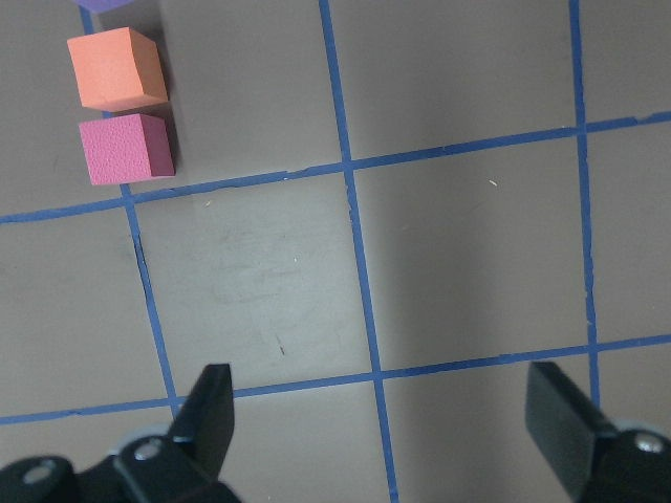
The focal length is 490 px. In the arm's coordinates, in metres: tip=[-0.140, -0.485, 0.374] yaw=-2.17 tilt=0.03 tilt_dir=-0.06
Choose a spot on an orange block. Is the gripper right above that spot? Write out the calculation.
Orange block: at (116, 69)
Going straight down, the gripper lands at: (368, 223)
Error right in the picture ≈ -0.231 m
Error up in the picture ≈ 0.154 m
Picture right, in the arm's axes = (cos(yaw), sin(yaw)) = (cos(-2.17), sin(-2.17)) = (-0.564, -0.826)
Picture up, in the arm's axes = (-sin(yaw), cos(yaw)) = (0.826, -0.564)
Move = error right * picture right + error up * picture up = -0.231 * (-0.564, -0.826) + 0.154 * (0.826, -0.564) = (0.257, 0.104) m
New position = tip + move = (-0.140, -0.485) + (0.257, 0.104) = (0.117, -0.381) m
Length of the move = sqrt(0.257^2 + 0.104^2) = 0.277 m
Lined up (within 0.02 m)? 0.277 >= 0.02, so no
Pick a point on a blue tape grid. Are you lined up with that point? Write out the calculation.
Blue tape grid: at (355, 209)
Going straight down, the gripper lands at: (368, 223)
Error right in the picture ≈ -0.013 m
Error up in the picture ≈ 0.016 m
Picture right, in the arm's axes = (cos(yaw), sin(yaw)) = (cos(-2.17), sin(-2.17)) = (-0.564, -0.826)
Picture up, in the arm's axes = (-sin(yaw), cos(yaw)) = (0.826, -0.564)
Move = error right * picture right + error up * picture up = -0.013 * (-0.564, -0.826) + 0.016 * (0.826, -0.564) = (0.021, 0.002) m
New position = tip + move = (-0.140, -0.485) + (0.021, 0.002) = (-0.119, -0.483) m
Length of the move = sqrt(0.021^2 + 0.002^2) = 0.021 m
Lined up (within 0.02 m)? 0.021 >= 0.02, so no
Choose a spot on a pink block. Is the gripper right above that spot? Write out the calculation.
Pink block: at (126, 149)
Going straight down, the gripper lands at: (368, 223)
Error right in the picture ≈ -0.227 m
Error up in the picture ≈ 0.081 m
Picture right, in the arm's axes = (cos(yaw), sin(yaw)) = (cos(-2.17), sin(-2.17)) = (-0.564, -0.826)
Picture up, in the arm's axes = (-sin(yaw), cos(yaw)) = (0.826, -0.564)
Move = error right * picture right + error up * picture up = -0.227 * (-0.564, -0.826) + 0.081 * (0.826, -0.564) = (0.195, 0.142) m
New position = tip + move = (-0.140, -0.485) + (0.195, 0.142) = (0.055, -0.343) m
Length of the move = sqrt(0.195^2 + 0.142^2) = 0.241 m
Lined up (within 0.02 m)? 0.241 >= 0.02, so no
